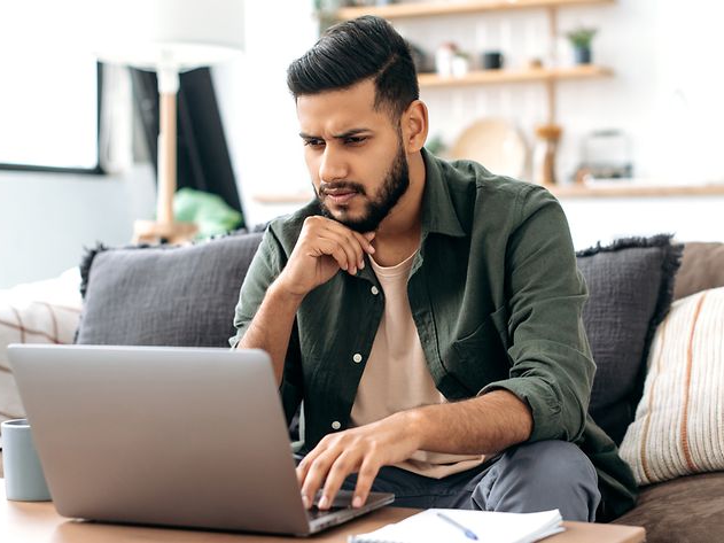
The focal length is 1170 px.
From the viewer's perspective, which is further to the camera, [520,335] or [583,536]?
[520,335]

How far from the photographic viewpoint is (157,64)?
3517 millimetres

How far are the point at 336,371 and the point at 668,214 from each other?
119 inches

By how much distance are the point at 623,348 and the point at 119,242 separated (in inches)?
138

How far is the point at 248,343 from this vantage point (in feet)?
5.98

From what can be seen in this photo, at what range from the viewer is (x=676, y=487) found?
6.21ft

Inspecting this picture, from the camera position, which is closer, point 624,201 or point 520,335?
point 520,335

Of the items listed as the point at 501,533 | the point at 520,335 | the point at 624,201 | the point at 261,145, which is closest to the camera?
the point at 501,533

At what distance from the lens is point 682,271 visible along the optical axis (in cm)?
222

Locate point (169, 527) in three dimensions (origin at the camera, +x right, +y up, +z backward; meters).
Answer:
(-0.21, -0.28, -1.29)

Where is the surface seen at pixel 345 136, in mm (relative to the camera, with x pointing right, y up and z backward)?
(-24, 203, -1749)

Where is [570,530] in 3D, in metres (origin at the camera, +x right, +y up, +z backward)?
(0.21, -0.26, -1.18)

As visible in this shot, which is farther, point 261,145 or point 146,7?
point 261,145

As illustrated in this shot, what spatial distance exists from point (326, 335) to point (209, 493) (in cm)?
67

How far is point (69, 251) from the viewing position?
488cm

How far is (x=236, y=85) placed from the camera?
5.62m

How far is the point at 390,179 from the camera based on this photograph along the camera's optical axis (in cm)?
181

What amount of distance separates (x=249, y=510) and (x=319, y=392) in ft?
2.22

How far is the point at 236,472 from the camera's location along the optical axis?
3.90 feet

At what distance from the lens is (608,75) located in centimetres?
499

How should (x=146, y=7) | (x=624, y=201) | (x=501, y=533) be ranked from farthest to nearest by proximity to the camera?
1. (x=624, y=201)
2. (x=146, y=7)
3. (x=501, y=533)

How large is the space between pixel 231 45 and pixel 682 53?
231 cm

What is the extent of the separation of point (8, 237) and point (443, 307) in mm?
3088
